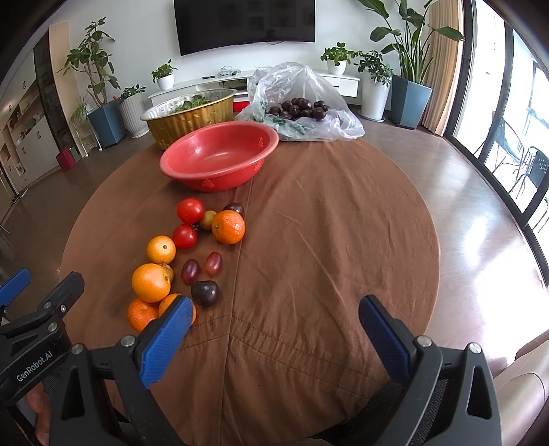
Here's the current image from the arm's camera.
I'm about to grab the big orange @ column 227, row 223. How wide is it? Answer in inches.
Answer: Approx. 1.5 inches
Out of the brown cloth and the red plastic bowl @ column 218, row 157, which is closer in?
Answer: The brown cloth
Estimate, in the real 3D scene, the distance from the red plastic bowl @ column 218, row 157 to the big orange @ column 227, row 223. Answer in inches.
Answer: Approx. 8.3 inches
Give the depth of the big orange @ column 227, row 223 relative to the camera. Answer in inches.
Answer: Approx. 8.8 inches
